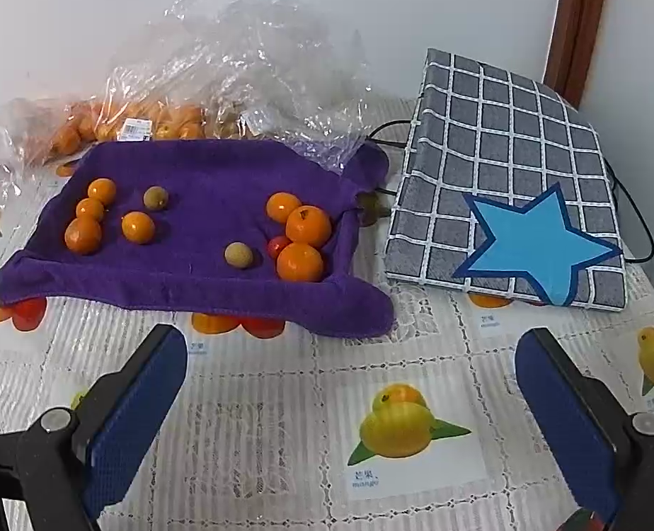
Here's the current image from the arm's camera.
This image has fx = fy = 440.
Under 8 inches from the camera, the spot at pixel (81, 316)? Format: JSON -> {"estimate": false}
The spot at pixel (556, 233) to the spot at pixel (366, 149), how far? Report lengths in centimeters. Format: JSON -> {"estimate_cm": 22.1}
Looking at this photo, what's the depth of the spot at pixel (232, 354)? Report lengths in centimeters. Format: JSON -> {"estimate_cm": 34.7}
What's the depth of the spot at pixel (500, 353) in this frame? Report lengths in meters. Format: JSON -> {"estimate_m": 0.335}
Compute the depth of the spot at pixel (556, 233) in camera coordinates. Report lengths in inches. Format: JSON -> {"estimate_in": 15.2}
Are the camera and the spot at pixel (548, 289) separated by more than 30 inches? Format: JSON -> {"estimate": false}
